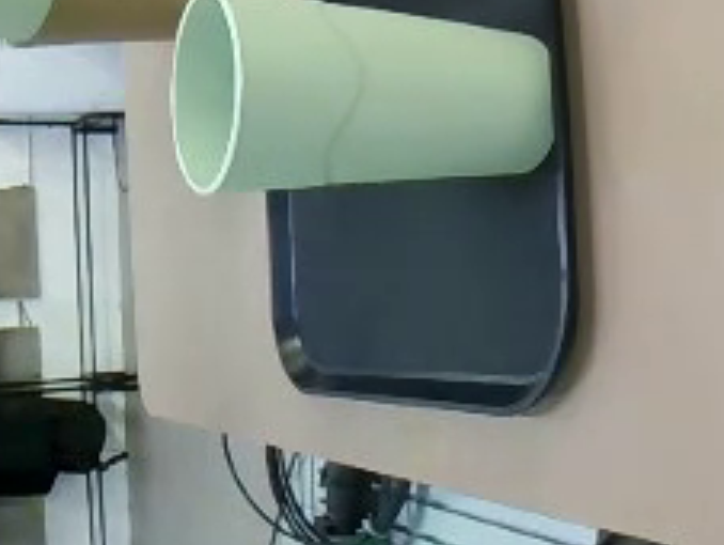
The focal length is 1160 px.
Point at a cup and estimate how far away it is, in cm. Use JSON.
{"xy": [299, 91], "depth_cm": 44.1}
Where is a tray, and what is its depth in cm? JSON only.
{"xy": [421, 293], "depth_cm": 63.4}
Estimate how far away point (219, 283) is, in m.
0.941
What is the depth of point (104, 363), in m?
4.369
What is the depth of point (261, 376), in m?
0.865
